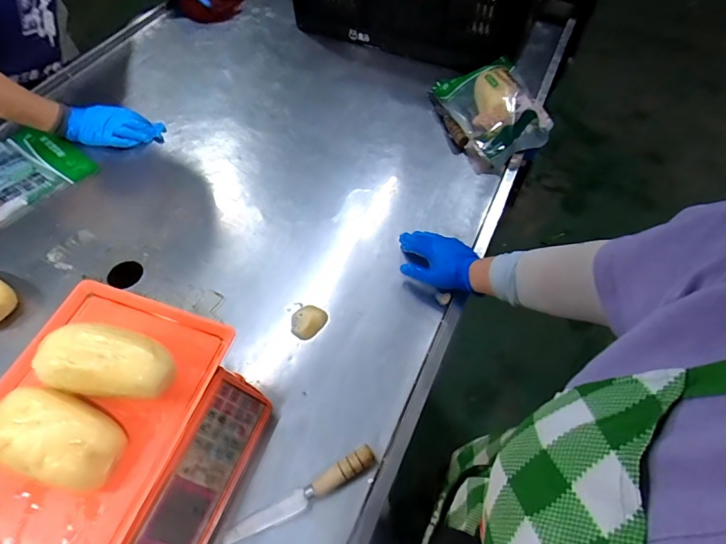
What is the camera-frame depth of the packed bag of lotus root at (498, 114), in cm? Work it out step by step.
Edges: (448, 78), (498, 169)
Actual span parallel to the image plane ≈ 22.9 cm
Span in the image = √((498 - 448)² + (169 - 78)²) = 104 px
Focal length ≈ 410 px
Depth = focal length × actual span / span in the image = 410 × 22.9 / 104 = 90.3 cm
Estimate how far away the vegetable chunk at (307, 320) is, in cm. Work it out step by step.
Edges: (291, 320), (328, 320)
Actual span parallel to the image plane ≈ 6.0 cm
Span in the image = 328 - 291 = 37 px
Depth = focal length × actual span / span in the image = 410 × 6.0 / 37 = 66.5 cm
